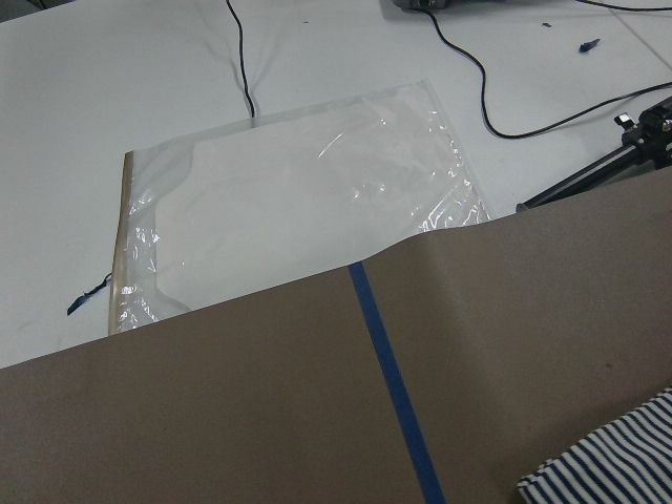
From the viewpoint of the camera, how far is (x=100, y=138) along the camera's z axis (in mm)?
607

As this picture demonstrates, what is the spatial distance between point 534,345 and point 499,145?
28.9cm

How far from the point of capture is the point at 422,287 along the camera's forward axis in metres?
0.323

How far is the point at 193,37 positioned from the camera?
2.277 ft

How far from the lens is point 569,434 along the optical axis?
0.266 metres

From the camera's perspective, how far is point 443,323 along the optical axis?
0.309m

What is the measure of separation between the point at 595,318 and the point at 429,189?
0.775 ft

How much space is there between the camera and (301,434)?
287 mm

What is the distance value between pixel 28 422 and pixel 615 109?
1.984 feet

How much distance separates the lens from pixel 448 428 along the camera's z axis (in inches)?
10.89

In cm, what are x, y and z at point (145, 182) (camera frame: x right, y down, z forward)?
(-21.7, -8.2, 55.5)

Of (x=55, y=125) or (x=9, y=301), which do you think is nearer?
(x=9, y=301)

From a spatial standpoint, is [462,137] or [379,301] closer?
[379,301]

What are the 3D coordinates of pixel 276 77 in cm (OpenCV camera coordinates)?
(-7.6, -22.7, 62.5)

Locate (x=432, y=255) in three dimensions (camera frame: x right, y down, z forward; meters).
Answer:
(0.065, 0.001, 0.332)

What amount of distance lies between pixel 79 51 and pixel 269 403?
0.660 metres

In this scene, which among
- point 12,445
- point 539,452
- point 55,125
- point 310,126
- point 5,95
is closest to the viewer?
point 539,452

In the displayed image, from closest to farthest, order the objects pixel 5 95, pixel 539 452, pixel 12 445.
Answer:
pixel 539 452 < pixel 12 445 < pixel 5 95

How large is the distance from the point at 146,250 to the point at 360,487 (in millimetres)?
340

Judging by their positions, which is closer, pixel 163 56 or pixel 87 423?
pixel 87 423

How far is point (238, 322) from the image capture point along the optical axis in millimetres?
330

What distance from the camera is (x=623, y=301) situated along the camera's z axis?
301 mm

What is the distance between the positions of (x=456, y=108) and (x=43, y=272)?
48.1 centimetres
